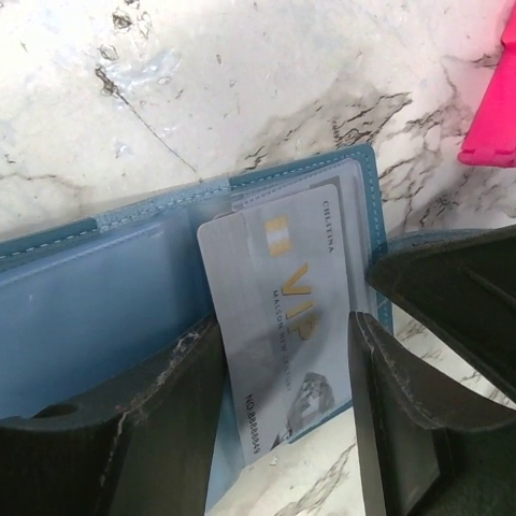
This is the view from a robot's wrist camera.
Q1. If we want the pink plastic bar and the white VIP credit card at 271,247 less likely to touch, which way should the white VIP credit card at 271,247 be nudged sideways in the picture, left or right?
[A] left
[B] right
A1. A

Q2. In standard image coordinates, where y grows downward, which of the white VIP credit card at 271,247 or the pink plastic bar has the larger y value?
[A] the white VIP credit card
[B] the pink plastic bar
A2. A

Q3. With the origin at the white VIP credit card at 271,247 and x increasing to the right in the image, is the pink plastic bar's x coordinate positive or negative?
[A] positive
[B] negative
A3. A

